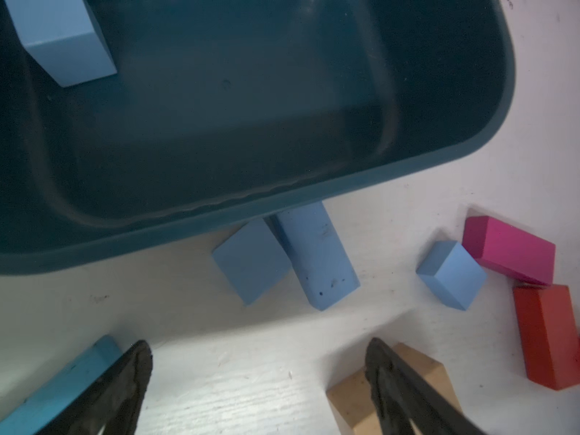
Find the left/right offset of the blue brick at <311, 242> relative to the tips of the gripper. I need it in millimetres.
Just about 29 mm right.

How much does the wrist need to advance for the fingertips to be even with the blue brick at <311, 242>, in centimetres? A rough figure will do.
Roughly 5 cm.

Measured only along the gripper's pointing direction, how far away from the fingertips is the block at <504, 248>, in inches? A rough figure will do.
It's 3 in.

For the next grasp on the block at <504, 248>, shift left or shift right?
Right, judging by the image.

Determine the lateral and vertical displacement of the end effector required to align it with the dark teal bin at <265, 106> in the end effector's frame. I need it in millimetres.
Go 3 mm right and 75 mm up.

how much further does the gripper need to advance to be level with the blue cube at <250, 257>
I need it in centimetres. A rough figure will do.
Around 3 cm forward.

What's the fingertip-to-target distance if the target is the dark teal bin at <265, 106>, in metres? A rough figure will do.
roughly 0.13 m

